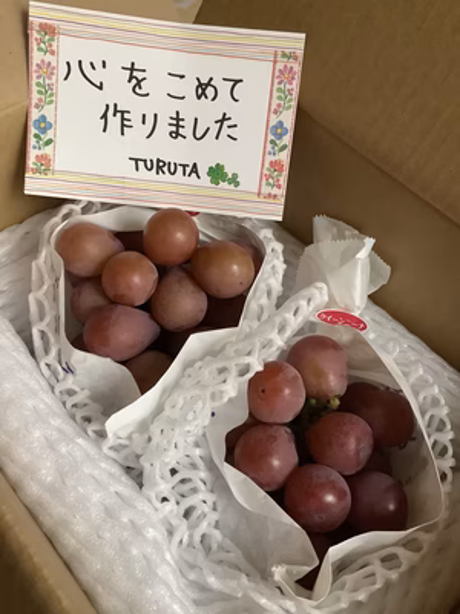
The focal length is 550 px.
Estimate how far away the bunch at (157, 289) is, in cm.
32.8
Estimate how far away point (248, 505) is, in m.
0.239
